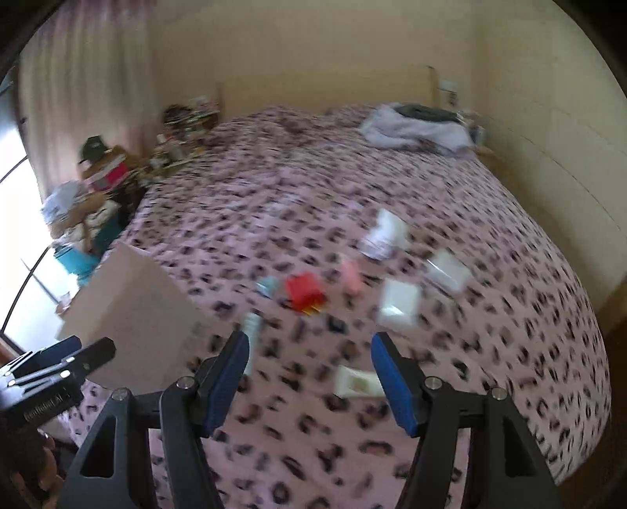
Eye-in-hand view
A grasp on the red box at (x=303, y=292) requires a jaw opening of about 2.4 in.
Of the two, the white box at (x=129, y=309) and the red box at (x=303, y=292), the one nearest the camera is the white box.
